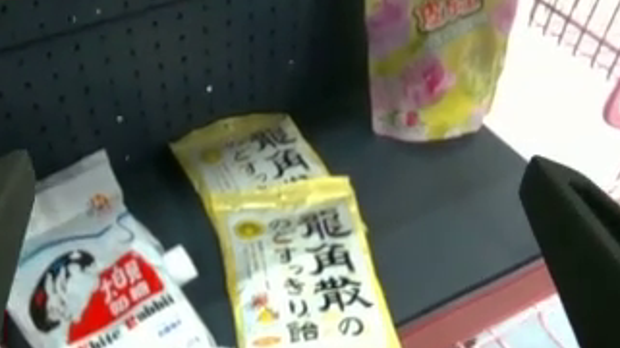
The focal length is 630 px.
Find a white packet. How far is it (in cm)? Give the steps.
Location: (101, 310)
Opposite edges: (32, 345), (162, 262)
Size in pixels = sqrt((162 - 32)**2 + (345 - 262)**2) = 154 px
True size ~ 11.9 cm
Depth = focal length * true size / size in pixels = 630 * 11.9 / 154 = 48.7 cm
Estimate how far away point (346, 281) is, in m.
0.524
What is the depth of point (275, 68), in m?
0.663
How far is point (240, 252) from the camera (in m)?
0.547
